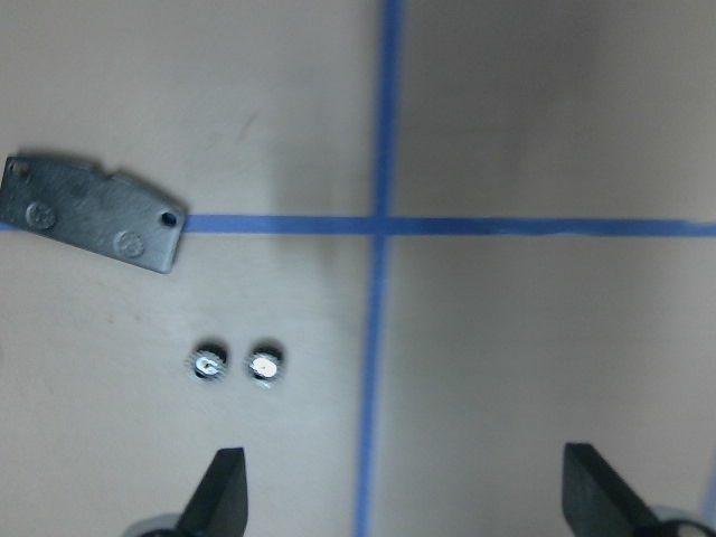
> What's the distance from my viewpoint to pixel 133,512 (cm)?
I'd estimate 32.7 centimeters.
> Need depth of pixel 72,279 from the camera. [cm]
About 28.4 centimeters from the camera.
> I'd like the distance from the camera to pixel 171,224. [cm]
27.5 centimeters, roughly.
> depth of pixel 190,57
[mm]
256 millimeters or so.
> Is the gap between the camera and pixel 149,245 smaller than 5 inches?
Nope
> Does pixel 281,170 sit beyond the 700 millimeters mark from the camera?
Nope
